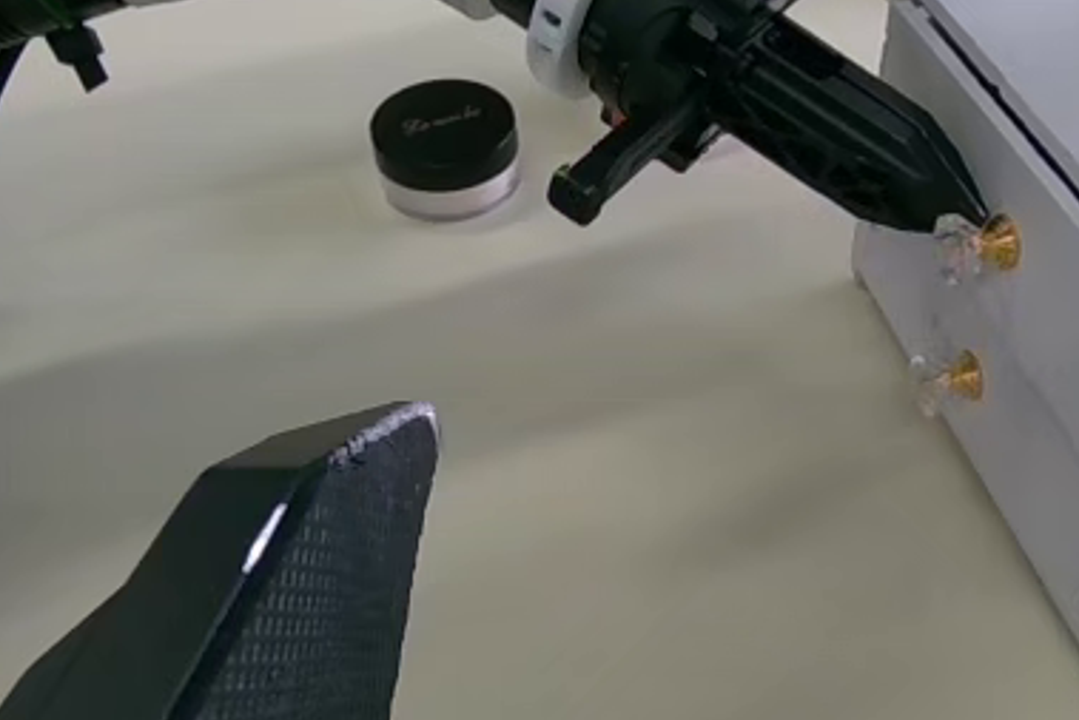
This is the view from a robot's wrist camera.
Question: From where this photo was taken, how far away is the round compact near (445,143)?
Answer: I'd estimate 39.9 centimeters.

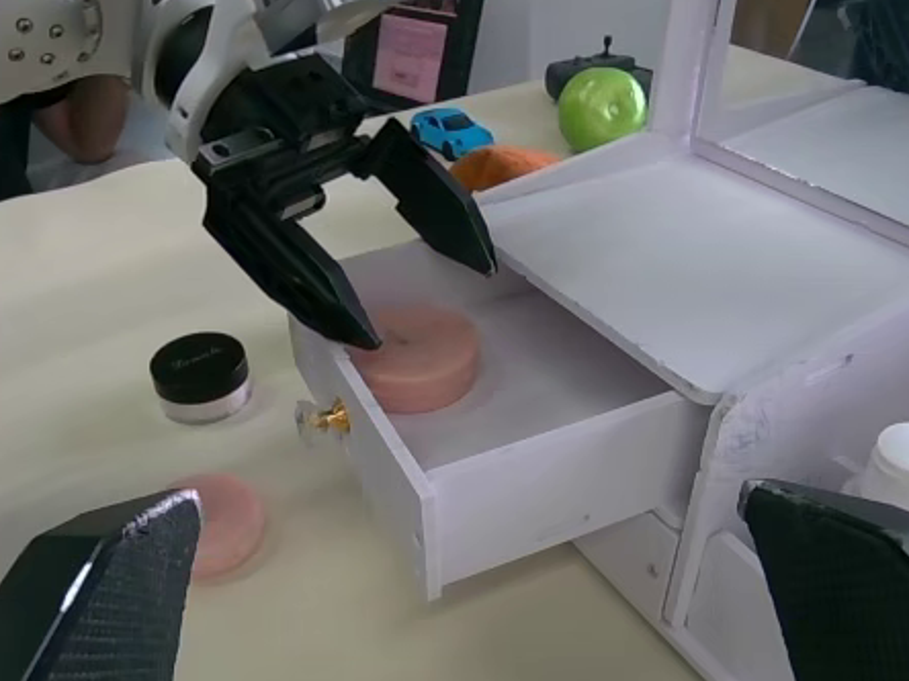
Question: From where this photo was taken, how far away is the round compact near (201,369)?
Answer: I'd estimate 43.4 centimeters.

